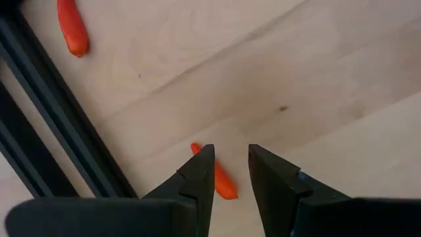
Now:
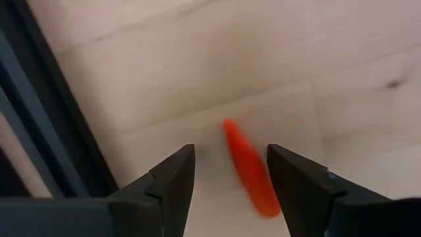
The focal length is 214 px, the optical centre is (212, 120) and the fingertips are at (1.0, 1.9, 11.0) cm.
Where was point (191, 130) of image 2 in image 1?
[175, 153]
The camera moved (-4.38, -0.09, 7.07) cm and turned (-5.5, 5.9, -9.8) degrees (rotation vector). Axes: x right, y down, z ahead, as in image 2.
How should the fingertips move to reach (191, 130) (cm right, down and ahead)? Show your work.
In image 1: (175, 153)
Lens distortion: small
With the camera's turn undone = (175, 153) rotated by (5.5, -5.9, 9.8) degrees = (149, 124)
Shift in x = 149 − 191 = -42 px
Pixels from centre = 149 − 212 = -63 px
Depth = (focal length × move right − pixels from centre × move ahead) / shift = (214 × (-4.38) − (-63) × 7.07) / (-42) = (-937.32 − (-445.41)) / (-42) = -491.91 / (-42) = 11.7 cm
Right of the camera = (x − centre x) × depth / focal length = (191 − 212) × 11.7 / 214 = -1.1 cm
Down from the camera = (y − centre y) × depth / focal length = (130 − 120) × 11.7 / 214 = 0.5 cm
Offset = (right, down, depth) − fingertips = (-1.1, 0.5, 11.7) − (1.0, 1.9, 11.0) = (-2.1, -1.4, 0.7) cm
Between the fingers? maybe
